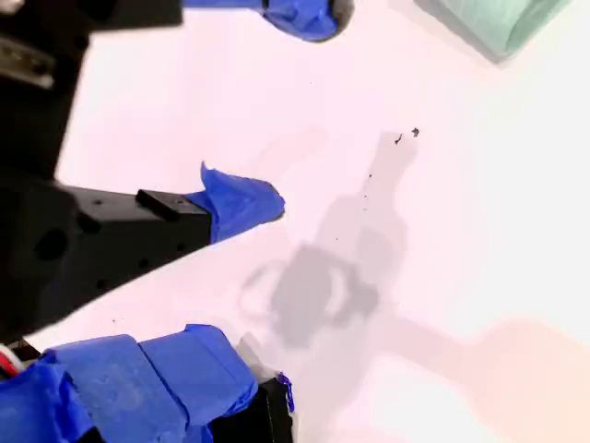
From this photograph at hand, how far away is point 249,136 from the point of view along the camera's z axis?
0.637 ft

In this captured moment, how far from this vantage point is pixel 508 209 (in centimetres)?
12.4

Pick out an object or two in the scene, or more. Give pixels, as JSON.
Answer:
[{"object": "tshirt", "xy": [497, 23]}]

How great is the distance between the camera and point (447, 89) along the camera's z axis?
0.137 meters

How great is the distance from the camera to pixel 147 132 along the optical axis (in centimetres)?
24.8

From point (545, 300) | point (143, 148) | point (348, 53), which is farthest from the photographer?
point (143, 148)

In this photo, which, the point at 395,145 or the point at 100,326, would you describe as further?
the point at 100,326

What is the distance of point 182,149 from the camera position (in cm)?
22.4

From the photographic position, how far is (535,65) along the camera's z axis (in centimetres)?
12.1

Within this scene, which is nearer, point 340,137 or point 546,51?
point 546,51

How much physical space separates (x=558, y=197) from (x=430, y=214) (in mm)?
41

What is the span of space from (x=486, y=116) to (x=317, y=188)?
0.074 m

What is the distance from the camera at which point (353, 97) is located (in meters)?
0.160

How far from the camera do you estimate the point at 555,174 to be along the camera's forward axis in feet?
0.382

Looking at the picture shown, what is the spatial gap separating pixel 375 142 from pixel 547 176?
0.207ft

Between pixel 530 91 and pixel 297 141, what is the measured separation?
0.317 feet

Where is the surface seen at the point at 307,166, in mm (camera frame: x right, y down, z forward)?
(5, -28, 173)

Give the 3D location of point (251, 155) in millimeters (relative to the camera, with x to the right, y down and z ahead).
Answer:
(-25, -38, 192)
